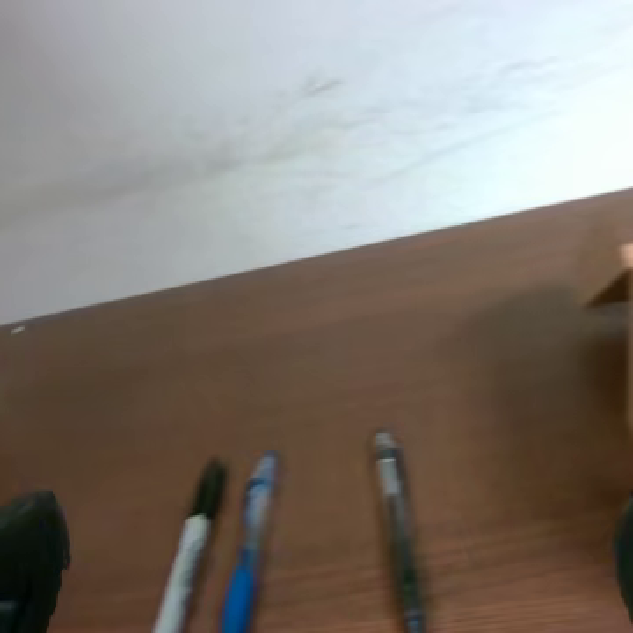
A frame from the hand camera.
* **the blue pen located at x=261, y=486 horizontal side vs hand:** Left.
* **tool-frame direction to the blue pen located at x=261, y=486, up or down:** Down.
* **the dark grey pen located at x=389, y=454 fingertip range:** 24.4 cm.
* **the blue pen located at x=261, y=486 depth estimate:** 33.5 cm.
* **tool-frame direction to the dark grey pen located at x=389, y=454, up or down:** Down.
